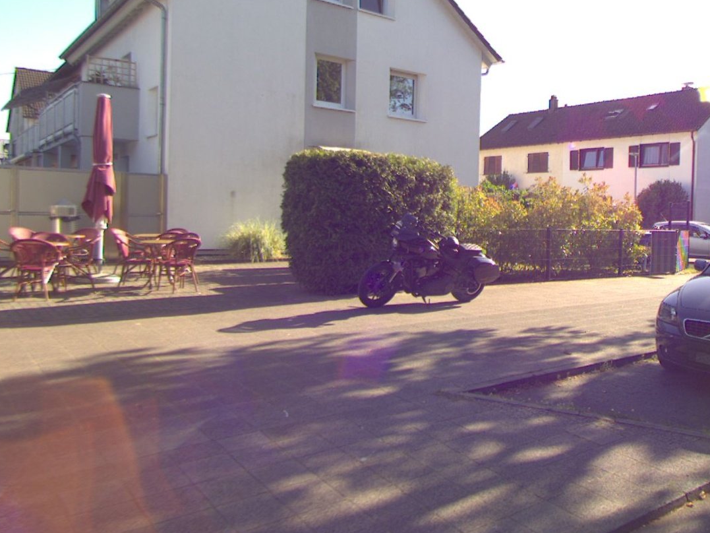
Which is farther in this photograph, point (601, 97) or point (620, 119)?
point (601, 97)

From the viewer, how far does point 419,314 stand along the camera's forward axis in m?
8.64

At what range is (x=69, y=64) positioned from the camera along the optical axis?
81.5 ft

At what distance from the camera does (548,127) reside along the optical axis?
1651 inches

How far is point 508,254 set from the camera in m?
12.7

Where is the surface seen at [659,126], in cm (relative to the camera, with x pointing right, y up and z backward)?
(1653, 725, -3336)

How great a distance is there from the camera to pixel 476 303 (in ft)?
31.5

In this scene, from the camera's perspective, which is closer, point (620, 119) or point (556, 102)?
point (620, 119)

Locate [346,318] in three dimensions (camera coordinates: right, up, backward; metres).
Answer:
(-0.09, -0.62, -8.30)

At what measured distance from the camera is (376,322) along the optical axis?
315 inches

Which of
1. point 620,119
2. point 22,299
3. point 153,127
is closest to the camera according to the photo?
point 22,299

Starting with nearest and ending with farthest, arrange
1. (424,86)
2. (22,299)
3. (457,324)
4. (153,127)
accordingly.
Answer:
1. (457,324)
2. (22,299)
3. (153,127)
4. (424,86)

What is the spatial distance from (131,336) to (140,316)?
1.17m

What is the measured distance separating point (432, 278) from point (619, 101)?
35795 millimetres

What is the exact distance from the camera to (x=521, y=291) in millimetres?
11031

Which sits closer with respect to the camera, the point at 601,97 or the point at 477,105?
the point at 477,105

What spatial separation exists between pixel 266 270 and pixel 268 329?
590 centimetres

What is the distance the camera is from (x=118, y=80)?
20.0 meters

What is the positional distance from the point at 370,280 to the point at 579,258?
6.54 metres

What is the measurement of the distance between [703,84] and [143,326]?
37535 millimetres

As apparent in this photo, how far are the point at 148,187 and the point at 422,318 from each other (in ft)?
32.0

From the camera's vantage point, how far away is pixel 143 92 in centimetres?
1783

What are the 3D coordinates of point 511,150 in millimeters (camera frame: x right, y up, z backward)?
(10742, 7648, -43468)
